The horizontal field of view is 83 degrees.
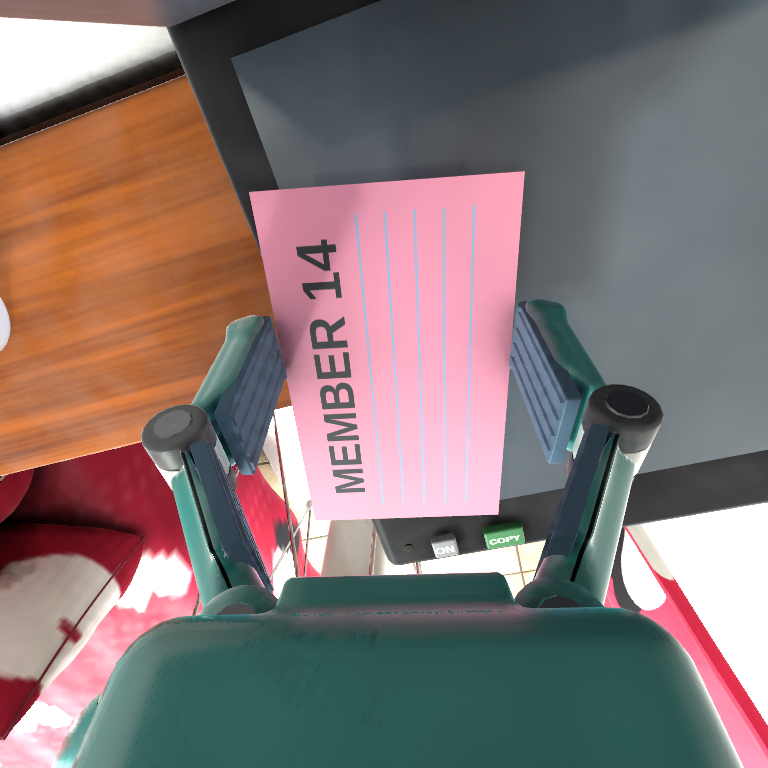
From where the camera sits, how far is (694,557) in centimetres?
81.8

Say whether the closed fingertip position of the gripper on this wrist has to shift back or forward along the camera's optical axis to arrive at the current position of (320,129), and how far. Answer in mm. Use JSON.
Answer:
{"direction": "forward", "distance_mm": 23}

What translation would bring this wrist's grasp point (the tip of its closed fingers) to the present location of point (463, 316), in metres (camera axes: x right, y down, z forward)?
(0.022, -0.012, 0.002)

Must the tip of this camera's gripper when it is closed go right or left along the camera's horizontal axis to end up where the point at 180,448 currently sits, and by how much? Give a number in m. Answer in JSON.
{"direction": "left", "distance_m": 0.048}

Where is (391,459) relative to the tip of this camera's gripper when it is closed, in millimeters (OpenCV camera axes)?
(-1, 38, 30)

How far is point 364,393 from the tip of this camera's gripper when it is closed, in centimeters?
2.3

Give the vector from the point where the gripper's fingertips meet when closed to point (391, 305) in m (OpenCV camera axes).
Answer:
(-0.001, -0.015, 0.000)

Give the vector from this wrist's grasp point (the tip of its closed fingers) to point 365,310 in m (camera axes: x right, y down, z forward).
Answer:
(-0.009, -0.014, 0.001)

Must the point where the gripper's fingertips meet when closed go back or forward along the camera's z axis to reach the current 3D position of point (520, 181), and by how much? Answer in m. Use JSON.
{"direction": "back", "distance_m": 0.017}

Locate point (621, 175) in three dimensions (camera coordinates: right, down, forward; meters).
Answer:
(0.089, -0.078, 0.163)

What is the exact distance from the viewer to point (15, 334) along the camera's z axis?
353 mm

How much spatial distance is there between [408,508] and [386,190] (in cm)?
12.0

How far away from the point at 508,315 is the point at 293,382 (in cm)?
7.5

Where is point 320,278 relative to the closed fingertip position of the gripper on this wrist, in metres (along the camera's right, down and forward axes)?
(-0.023, -0.023, -0.003)

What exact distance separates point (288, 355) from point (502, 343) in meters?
0.071

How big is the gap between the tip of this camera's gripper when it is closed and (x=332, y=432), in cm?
4.3

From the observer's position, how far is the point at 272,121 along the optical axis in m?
0.158

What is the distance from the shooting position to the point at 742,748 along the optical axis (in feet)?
2.033

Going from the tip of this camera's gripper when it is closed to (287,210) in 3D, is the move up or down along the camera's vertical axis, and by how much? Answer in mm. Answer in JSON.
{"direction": "up", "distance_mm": 40}

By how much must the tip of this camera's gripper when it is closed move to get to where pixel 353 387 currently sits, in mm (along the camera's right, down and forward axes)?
(-14, 11, 15)
